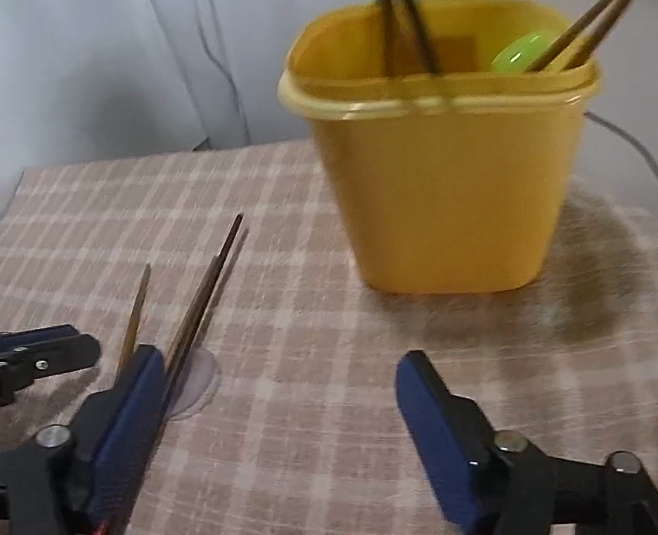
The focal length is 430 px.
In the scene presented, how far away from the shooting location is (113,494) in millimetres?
68

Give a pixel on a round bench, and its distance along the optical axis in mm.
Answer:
(588, 333), 209 mm

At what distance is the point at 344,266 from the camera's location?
28.0cm

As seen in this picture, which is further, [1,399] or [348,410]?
[348,410]

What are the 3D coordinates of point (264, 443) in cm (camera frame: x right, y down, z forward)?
(-3.1, 9.2, 21.0)

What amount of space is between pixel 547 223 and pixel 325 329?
0.450 feet

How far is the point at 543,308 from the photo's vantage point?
0.228 meters

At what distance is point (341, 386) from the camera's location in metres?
0.225

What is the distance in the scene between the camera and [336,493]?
0.187 meters

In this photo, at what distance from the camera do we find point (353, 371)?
230 mm

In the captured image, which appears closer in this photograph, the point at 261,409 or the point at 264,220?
the point at 261,409

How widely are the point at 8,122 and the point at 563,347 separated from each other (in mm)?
596

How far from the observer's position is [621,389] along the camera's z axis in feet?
0.586

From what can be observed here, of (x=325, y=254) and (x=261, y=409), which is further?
(x=325, y=254)

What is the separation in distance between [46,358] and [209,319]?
110 millimetres

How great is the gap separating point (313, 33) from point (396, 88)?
0.309 ft

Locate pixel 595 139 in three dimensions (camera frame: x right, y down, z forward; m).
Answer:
(0.239, -0.106, 0.317)

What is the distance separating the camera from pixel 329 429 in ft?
0.690
